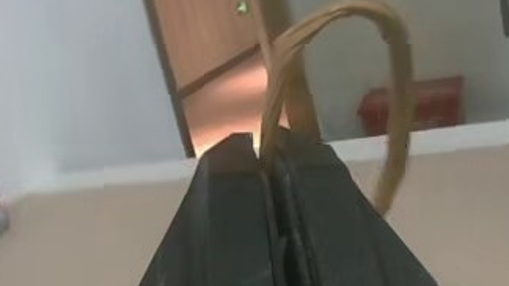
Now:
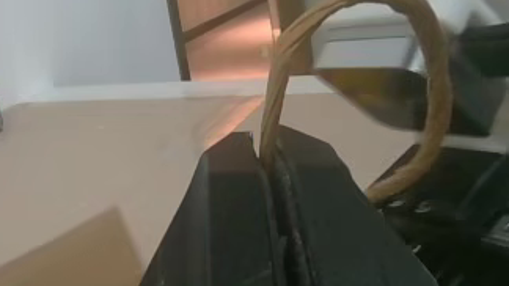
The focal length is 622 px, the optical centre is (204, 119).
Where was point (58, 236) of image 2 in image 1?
out of view
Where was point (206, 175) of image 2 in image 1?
on the gripper
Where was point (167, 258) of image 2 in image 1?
on the gripper
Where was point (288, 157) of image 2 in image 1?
on the gripper
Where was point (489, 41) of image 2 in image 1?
moved
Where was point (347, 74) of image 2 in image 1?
out of view
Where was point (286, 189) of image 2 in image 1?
on the gripper
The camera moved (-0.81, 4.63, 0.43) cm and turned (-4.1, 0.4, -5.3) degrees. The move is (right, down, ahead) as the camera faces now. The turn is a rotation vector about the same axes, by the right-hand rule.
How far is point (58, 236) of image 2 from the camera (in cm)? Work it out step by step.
Same point in image 1: out of view, so can't triangulate
Estimated depth ≈ 49.1 cm
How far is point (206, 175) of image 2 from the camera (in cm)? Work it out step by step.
Same point in image 1: it moves with the camera, so can't triangulate
Estimated depth ≈ 8.0 cm
